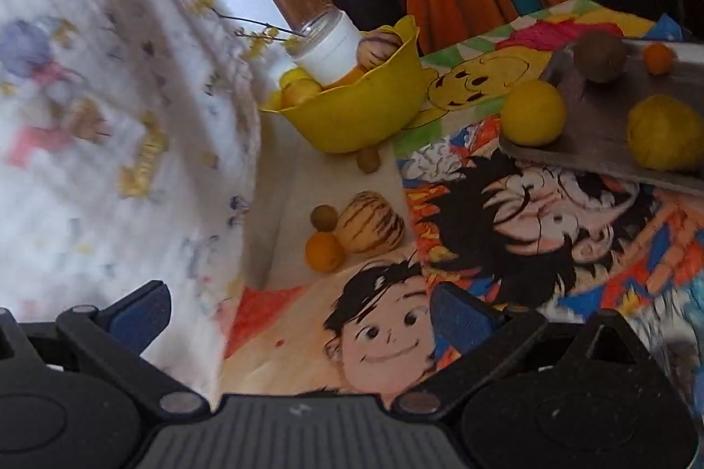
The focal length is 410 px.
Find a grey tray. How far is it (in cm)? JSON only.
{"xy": [597, 120], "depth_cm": 28.7}
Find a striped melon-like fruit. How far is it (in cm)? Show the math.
Pixel: (370, 229)
Edge pixels: (344, 248), (392, 207)
Apparent span = √((392 − 344)² + (248 − 207)²) = 63 px
Real span ≈ 4.9 cm
Distance = focal length × real span / apparent span = 410 × 4.9 / 63 = 31.9 cm
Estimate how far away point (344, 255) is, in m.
0.335
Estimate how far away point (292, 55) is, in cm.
45.0
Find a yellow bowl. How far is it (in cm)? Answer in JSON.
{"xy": [355, 105], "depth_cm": 41.6}
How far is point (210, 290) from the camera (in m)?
0.256
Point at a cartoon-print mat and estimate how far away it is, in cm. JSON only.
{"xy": [517, 244], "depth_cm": 25.1}
